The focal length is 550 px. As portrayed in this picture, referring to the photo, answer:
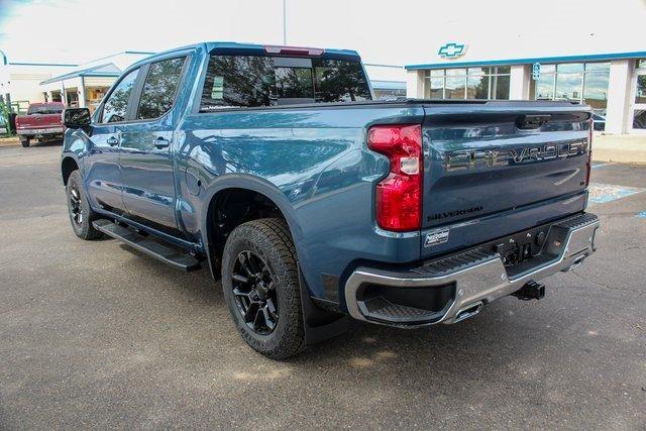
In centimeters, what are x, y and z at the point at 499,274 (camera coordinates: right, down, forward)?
(92, 31, 289)

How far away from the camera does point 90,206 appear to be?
6180 mm

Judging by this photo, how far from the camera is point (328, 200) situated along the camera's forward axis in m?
2.84

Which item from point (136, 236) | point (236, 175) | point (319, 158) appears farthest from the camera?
point (136, 236)

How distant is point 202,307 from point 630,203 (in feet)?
22.5

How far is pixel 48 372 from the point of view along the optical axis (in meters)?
3.41

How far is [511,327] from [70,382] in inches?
115

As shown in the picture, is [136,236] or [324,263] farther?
[136,236]

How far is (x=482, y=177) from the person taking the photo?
292 centimetres

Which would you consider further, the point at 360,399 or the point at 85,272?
the point at 85,272

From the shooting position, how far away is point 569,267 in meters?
3.58

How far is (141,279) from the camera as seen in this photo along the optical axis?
5.17 meters

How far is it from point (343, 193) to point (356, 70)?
2736 millimetres

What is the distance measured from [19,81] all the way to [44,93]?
3304 millimetres

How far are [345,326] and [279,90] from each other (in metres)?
2.16

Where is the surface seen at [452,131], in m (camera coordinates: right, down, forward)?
(0.64, -0.41, 2.73)

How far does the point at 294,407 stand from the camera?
3000 millimetres

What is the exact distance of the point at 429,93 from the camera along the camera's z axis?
94.6ft

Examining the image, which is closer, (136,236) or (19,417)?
(19,417)

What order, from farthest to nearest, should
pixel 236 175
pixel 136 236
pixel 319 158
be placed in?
pixel 136 236, pixel 236 175, pixel 319 158

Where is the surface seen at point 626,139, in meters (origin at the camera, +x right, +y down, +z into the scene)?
(10.52, -2.62, 19.14)

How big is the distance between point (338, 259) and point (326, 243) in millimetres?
109

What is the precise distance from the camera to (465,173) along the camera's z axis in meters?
2.81
